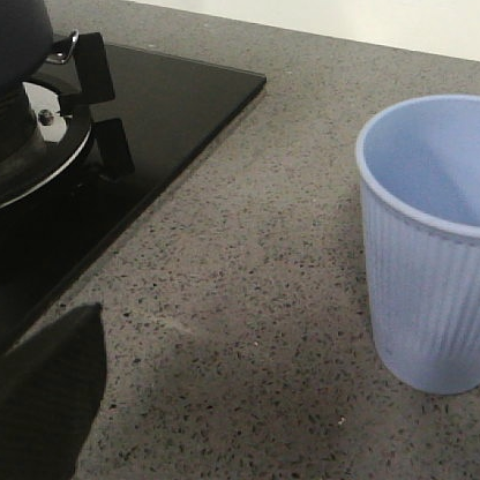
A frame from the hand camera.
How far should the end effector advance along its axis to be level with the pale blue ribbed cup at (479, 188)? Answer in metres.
Roughly 0.124 metres ahead of the tips.
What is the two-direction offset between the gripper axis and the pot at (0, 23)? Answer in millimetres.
The gripper should go 162 millimetres left and 49 millimetres up.
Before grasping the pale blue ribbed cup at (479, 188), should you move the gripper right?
Yes.
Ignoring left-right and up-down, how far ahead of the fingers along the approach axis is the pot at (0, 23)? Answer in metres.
That'd be 0.206 metres.
